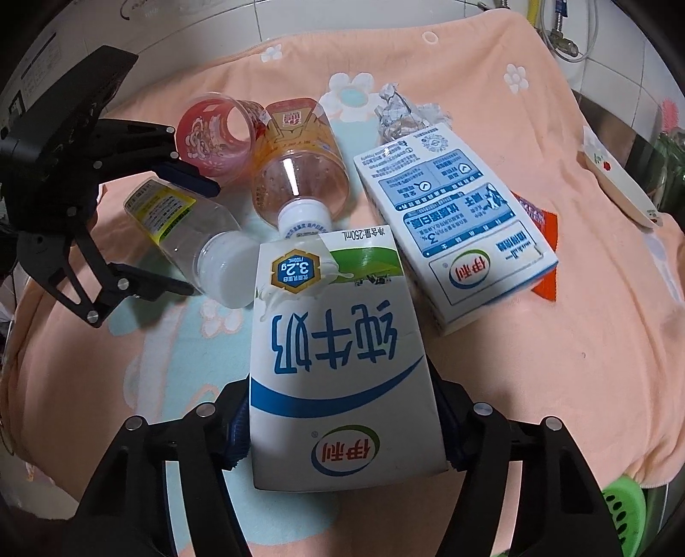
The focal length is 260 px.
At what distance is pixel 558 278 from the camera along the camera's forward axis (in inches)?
5.57

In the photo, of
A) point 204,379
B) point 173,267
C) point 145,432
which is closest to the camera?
point 145,432

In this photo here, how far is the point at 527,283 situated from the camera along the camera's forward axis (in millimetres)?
93

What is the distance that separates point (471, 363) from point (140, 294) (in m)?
0.195

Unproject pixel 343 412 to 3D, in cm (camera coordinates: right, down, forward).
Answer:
(0.0, 3.8, 7.8)

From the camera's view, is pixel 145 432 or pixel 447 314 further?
pixel 447 314

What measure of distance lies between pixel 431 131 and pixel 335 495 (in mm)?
199

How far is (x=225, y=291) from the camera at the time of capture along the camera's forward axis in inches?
4.99

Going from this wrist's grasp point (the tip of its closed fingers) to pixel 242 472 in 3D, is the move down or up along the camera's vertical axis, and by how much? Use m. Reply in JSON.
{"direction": "down", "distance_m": 0.052}

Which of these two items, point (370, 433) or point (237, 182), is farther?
point (237, 182)

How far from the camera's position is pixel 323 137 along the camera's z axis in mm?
158

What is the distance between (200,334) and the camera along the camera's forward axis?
0.479ft

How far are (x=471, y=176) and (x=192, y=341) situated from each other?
0.609 ft

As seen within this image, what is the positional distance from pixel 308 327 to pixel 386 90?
0.275 metres

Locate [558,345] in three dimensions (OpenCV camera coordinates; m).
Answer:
(0.131, 0.032, 0.117)

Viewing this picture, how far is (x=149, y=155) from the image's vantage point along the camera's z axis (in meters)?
0.132

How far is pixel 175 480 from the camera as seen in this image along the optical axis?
9.5cm

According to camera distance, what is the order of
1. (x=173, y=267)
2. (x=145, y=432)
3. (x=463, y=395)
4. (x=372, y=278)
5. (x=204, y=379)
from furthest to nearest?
(x=173, y=267)
(x=204, y=379)
(x=372, y=278)
(x=463, y=395)
(x=145, y=432)

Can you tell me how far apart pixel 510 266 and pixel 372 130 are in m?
0.269

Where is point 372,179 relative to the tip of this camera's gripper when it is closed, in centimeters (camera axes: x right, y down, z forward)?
(1.5, -9.7, 0.2)

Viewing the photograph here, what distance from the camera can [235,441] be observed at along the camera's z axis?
68 millimetres

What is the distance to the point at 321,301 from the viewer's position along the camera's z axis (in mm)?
101

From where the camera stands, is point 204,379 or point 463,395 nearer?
point 463,395

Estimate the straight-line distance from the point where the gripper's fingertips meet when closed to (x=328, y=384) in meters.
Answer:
0.046

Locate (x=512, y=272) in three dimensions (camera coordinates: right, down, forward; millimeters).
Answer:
(73, -8, 95)

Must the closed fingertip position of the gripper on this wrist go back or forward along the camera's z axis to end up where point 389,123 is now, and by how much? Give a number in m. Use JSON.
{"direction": "forward", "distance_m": 0.096}

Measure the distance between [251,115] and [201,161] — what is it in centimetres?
7.6
